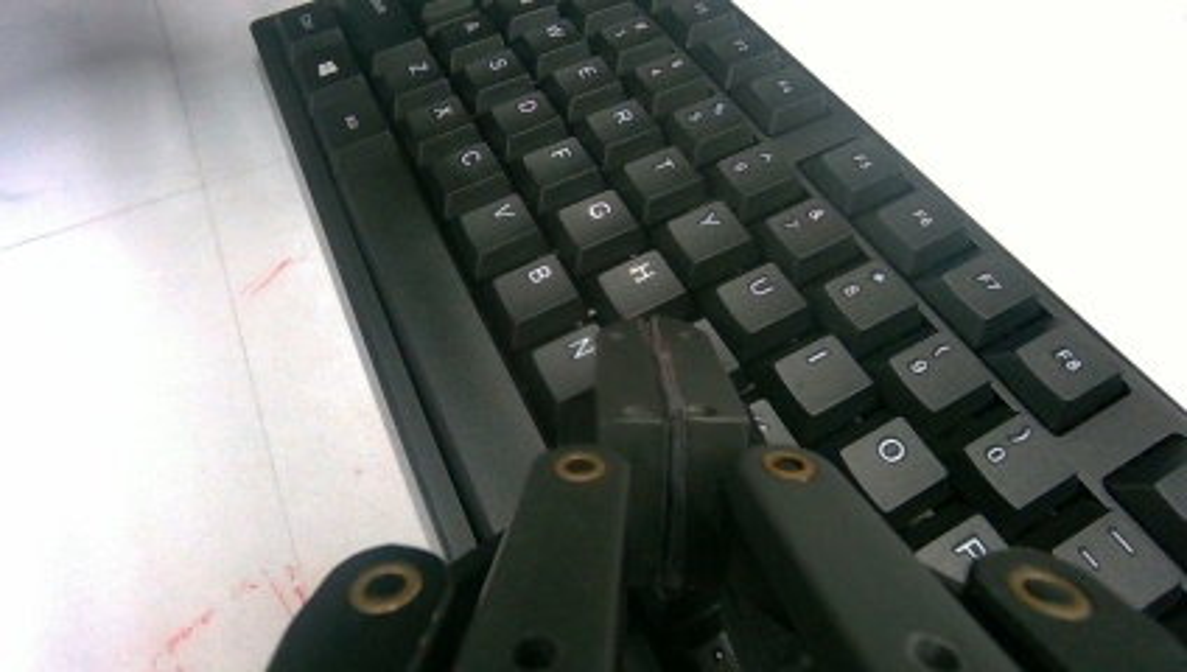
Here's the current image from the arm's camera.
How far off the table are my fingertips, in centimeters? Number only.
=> 2.1
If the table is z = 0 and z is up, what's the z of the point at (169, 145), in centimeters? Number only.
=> 0.0
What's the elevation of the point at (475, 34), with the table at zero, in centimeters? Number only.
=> 2.0
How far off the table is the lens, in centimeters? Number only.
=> 12.1
